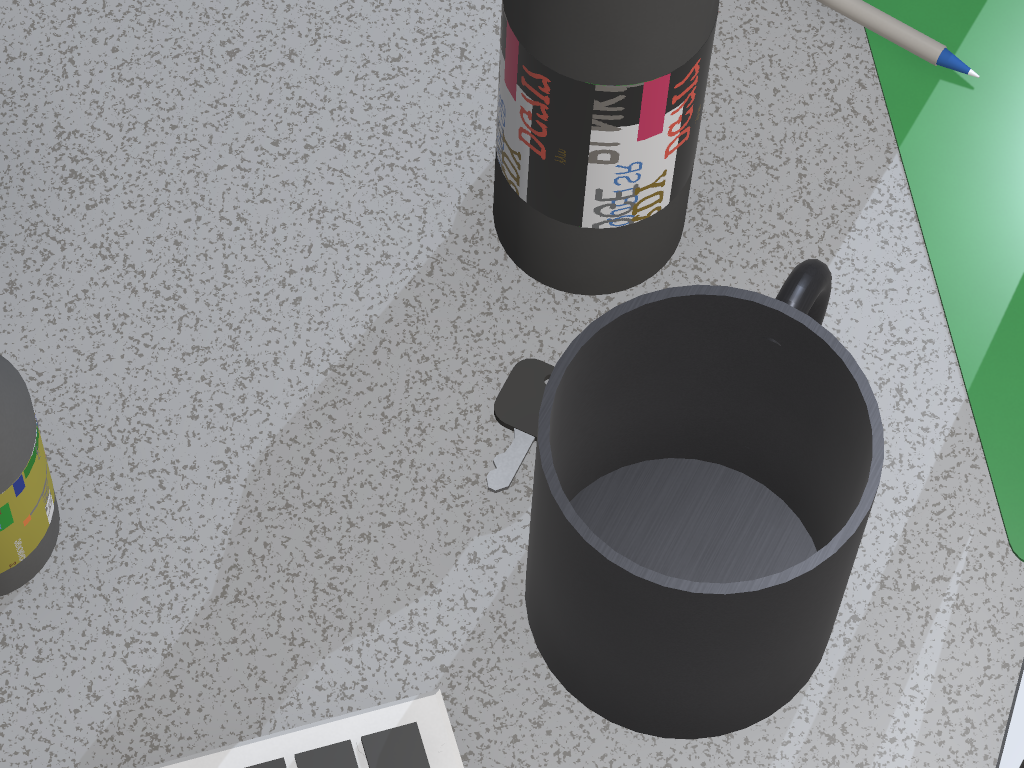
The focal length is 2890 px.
1. Camera-to-mug at (x=699, y=492) range? Report lengths in centimetres.
85.2 centimeters.
2. Camera-to-surface at (x=499, y=446) range? Report lengths in centimetres.
86.2 centimeters.
3. Camera-to-surface at (x=521, y=78) range? Report lengths in centimetres.
80.4 centimeters.
4. Camera-to-surface at (x=537, y=158) range? Report lengths in centimetres.
83.0 centimeters.
